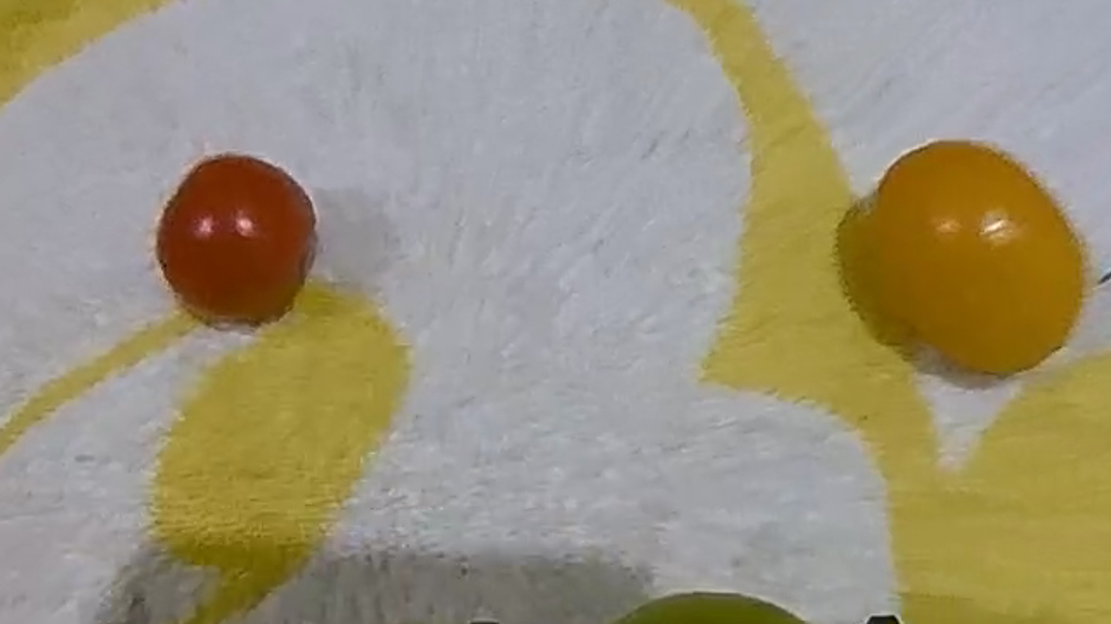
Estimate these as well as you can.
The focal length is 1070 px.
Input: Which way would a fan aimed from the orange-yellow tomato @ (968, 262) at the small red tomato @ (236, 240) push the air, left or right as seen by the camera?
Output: left
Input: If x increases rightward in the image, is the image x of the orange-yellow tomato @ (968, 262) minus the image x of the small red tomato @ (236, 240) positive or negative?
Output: positive
